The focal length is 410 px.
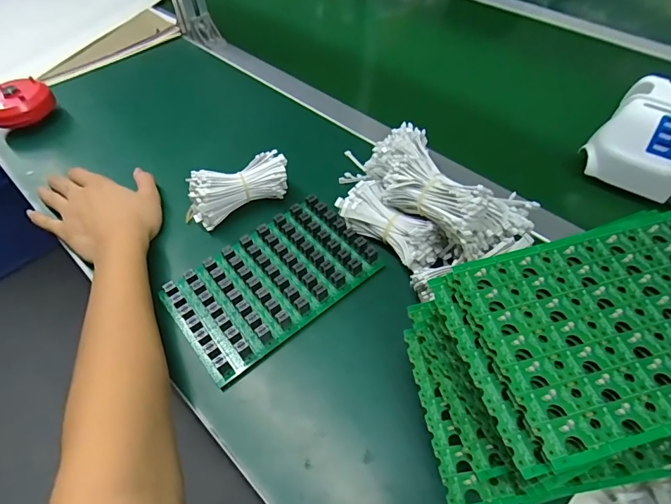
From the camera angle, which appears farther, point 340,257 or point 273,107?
point 273,107

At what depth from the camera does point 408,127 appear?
0.473m

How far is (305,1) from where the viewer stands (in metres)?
1.259

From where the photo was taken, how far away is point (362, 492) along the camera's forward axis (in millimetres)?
302

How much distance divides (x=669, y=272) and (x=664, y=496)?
150 mm

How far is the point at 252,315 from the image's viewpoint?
374 mm

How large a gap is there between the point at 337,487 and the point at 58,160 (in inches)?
21.22

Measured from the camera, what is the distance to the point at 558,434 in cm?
20.6

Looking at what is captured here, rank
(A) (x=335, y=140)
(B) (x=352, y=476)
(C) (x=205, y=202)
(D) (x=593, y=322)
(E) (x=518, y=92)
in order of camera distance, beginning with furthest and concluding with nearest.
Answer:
(E) (x=518, y=92) → (A) (x=335, y=140) → (C) (x=205, y=202) → (B) (x=352, y=476) → (D) (x=593, y=322)

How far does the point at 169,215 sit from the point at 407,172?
0.909ft

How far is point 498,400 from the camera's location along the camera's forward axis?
228 millimetres

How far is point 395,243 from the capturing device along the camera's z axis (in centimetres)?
40.5

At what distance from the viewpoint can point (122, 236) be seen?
400mm

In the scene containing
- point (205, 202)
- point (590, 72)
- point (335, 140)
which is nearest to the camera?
point (205, 202)

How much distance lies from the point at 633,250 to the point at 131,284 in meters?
0.382

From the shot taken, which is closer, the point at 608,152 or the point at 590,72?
the point at 608,152

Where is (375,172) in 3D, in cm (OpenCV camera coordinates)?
(4.4, -8.8, 45.8)

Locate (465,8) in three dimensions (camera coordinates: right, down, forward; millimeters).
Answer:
(313, -584, 993)

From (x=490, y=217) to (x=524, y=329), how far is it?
168 mm

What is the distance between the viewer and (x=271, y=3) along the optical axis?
1330 mm

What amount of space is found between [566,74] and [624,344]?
880mm

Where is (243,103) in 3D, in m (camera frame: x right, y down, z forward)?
(-0.140, -0.226, 0.634)

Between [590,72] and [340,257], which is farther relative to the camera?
[590,72]
